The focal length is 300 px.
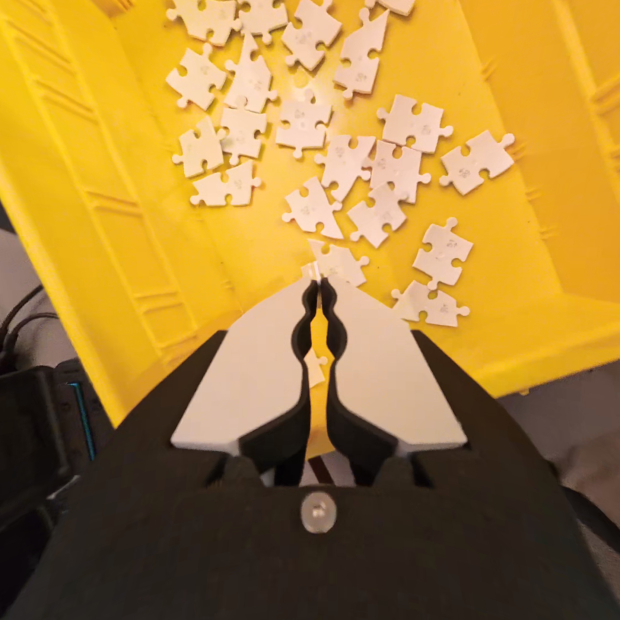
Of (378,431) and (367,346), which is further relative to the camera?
(367,346)

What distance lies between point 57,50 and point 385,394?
0.200m

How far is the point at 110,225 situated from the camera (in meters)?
0.129

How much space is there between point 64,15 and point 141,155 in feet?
0.224

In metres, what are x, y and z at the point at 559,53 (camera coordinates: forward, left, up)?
(0.115, -0.101, 0.103)

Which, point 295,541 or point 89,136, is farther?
point 89,136

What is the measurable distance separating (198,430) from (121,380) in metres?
0.061

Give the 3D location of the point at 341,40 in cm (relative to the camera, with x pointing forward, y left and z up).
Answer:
(16.5, -1.8, 15.1)

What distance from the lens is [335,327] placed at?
0.334 ft

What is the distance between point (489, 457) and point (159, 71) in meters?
0.248

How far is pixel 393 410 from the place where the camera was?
69mm

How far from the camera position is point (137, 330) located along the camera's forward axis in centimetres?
12.2

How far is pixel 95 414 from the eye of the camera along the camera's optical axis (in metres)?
0.182

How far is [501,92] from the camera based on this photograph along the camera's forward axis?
0.150m

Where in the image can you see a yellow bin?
[118,217]

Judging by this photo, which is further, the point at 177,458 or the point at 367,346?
the point at 367,346

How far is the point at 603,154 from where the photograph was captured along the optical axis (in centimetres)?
11.5

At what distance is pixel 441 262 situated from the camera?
0.562 feet
